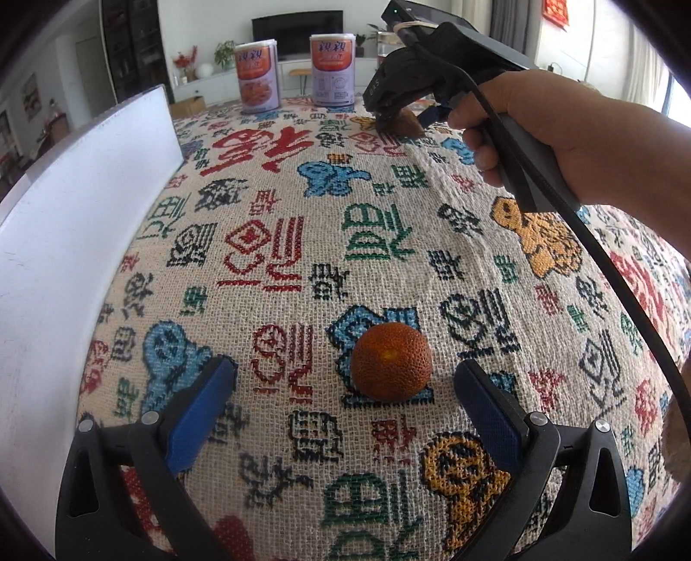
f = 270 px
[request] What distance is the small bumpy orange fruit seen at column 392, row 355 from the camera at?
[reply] 9.1 cm
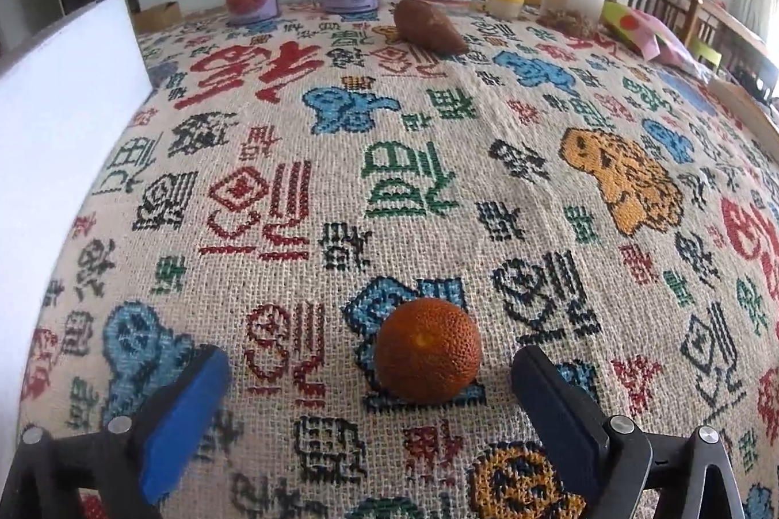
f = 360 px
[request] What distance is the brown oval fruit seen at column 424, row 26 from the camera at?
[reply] 24.7 cm
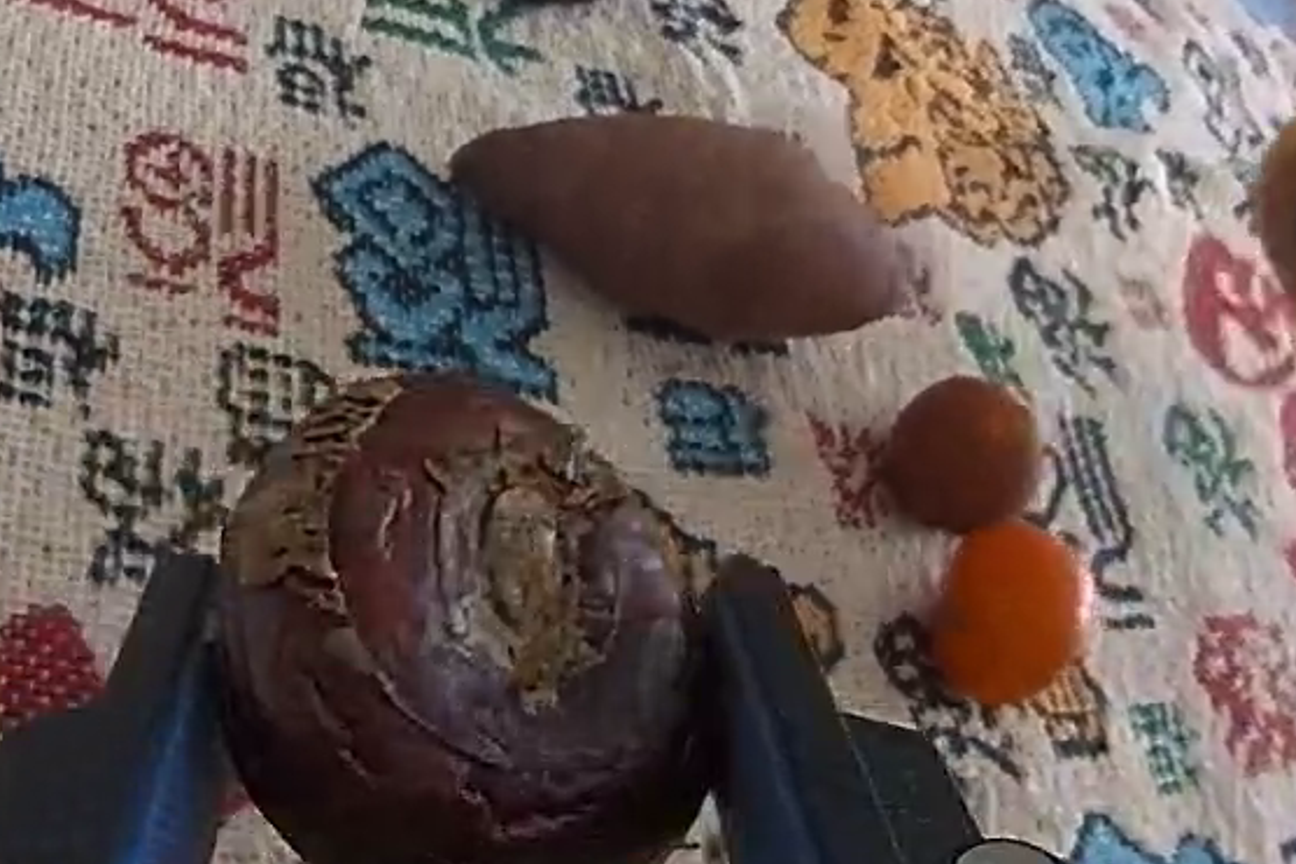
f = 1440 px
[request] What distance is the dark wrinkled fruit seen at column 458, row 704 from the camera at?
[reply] 9.7 cm
